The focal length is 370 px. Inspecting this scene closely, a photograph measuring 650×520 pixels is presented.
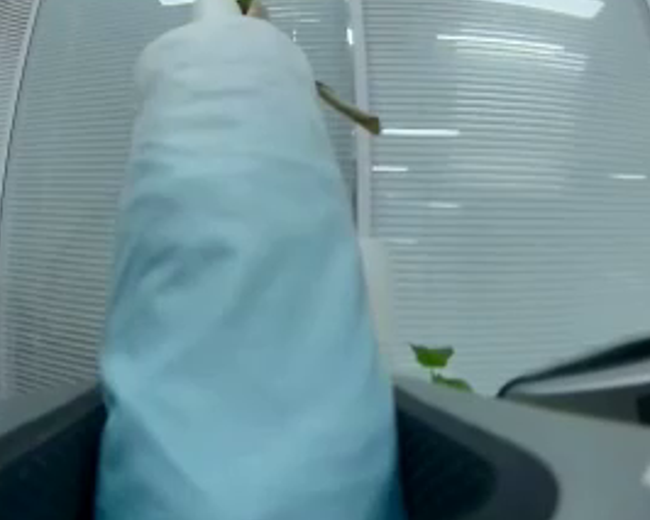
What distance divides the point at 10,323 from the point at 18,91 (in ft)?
2.513

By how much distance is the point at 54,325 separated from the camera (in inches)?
34.27

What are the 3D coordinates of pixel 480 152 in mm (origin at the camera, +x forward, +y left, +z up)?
(943, -413, 266)

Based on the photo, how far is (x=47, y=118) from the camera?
85.6 cm

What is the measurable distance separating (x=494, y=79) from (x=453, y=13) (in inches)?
8.97

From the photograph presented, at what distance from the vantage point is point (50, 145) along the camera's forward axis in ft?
2.815

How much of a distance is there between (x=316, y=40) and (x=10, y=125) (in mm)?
1004

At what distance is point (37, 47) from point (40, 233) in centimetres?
65.4

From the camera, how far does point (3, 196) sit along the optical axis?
33.38 inches

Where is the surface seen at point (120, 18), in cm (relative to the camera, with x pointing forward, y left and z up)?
(86.6, 60.6, 75.1)

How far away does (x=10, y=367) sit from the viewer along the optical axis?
2.820 feet

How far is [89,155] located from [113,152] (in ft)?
0.269

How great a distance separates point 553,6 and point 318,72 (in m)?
0.807

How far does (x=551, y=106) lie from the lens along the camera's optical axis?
3.138 feet

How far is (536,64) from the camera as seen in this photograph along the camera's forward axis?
0.954 meters

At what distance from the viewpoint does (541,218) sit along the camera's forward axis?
0.956 metres

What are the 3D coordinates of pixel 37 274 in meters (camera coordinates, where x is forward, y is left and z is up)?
(0.864, 0.814, -0.072)

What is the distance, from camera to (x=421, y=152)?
93.3 cm
